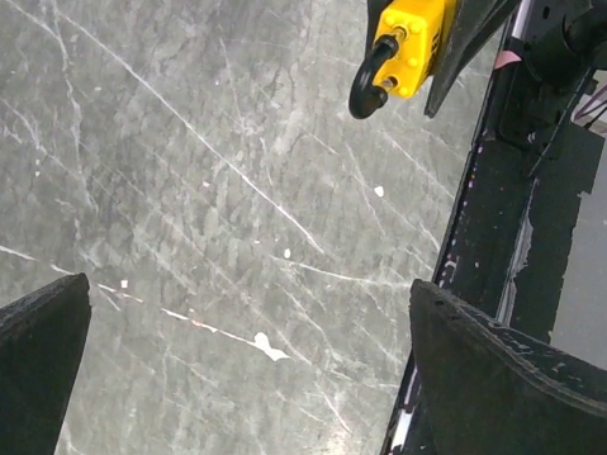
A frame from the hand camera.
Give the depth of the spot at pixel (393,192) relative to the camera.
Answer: 523 mm from the camera.
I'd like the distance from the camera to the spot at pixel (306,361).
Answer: It's roughly 474 mm from the lens.
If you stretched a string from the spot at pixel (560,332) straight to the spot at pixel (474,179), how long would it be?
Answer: Estimated: 164 mm.
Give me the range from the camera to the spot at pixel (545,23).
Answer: Depth: 579 mm.
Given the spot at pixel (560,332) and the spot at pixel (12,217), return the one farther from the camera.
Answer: Farther: the spot at pixel (560,332)
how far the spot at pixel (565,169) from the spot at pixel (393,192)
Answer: I'd say 183 mm.
